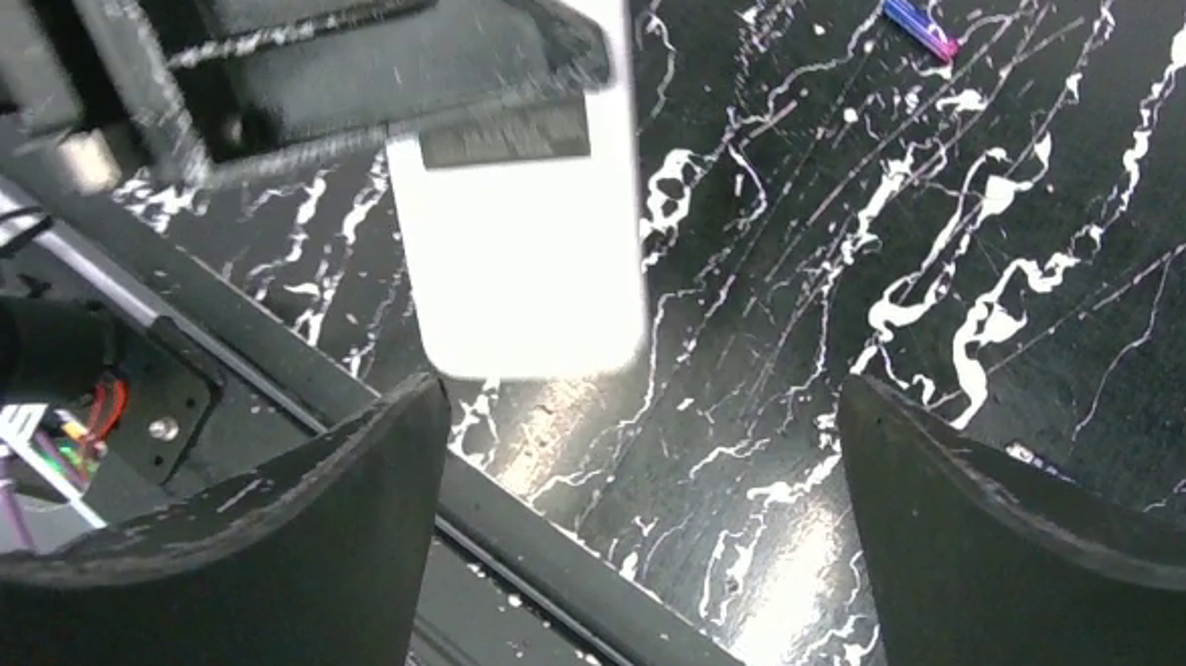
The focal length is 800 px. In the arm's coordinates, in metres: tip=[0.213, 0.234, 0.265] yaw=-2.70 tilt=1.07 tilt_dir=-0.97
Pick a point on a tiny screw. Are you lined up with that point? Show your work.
Tiny screw: at (164, 428)
Spot straight below the gripper: (797, 418)
Gap right in the image ≈ -0.372 m
Gap up in the image ≈ -0.001 m
Image right, in the arm's axes = (cos(yaw), sin(yaw)) = (cos(-2.70), sin(-2.70)) = (-0.904, -0.427)
Image up, in the arm's axes = (-sin(yaw), cos(yaw)) = (0.427, -0.904)
Move = gap right × image right + gap up × image up = -0.372 × (-0.904, -0.427) + (-0.001) × (0.427, -0.904) = (0.336, 0.160) m
Goal = tip + move = (0.213, 0.234) + (0.336, 0.160) = (0.549, 0.394) m
Length of the move = √(0.336² + 0.160²) = 0.372 m
Lined up (within 0.02 m)? 0.372 ≥ 0.02, so no
